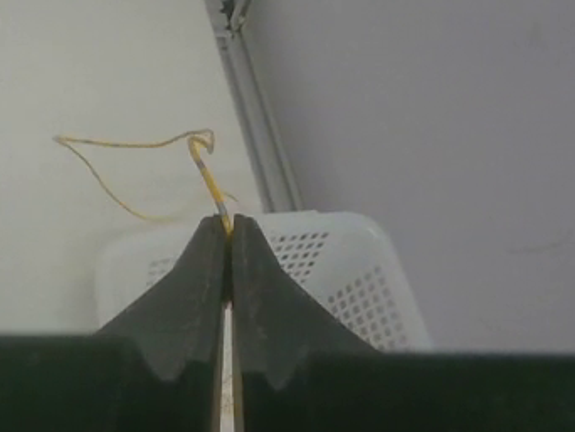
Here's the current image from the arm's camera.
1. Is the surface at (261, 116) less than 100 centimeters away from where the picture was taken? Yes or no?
Yes
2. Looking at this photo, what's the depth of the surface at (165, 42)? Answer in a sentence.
It's 75.9 centimeters away.
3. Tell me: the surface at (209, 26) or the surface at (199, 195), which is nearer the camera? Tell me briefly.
Should be the surface at (199, 195).
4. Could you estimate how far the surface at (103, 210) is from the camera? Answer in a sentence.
The surface at (103, 210) sits about 63.5 centimeters away.
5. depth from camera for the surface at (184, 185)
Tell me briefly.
Roughly 67.8 centimeters from the viewpoint.
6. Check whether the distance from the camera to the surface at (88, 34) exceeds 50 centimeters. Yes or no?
Yes
